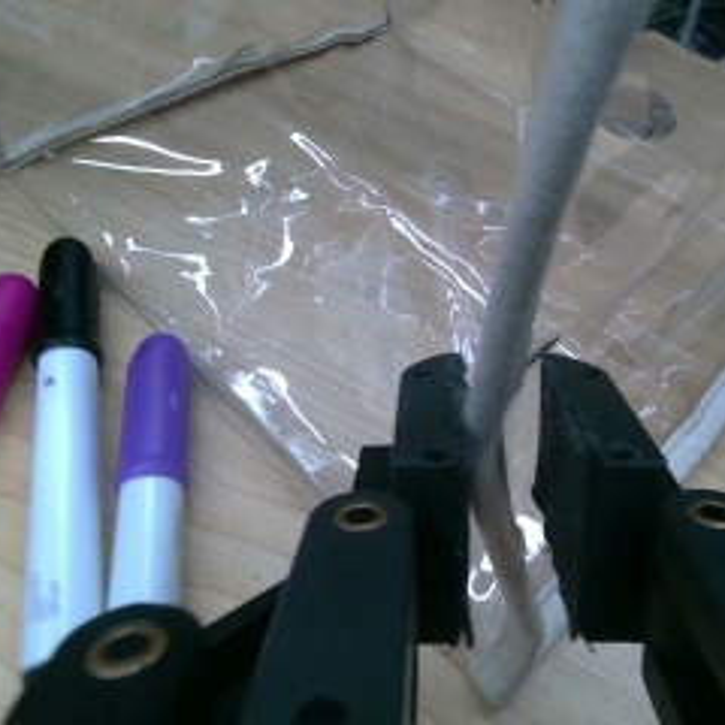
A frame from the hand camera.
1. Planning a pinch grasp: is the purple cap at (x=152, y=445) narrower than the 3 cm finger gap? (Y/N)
Y
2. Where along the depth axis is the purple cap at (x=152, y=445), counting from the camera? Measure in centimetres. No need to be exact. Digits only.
16
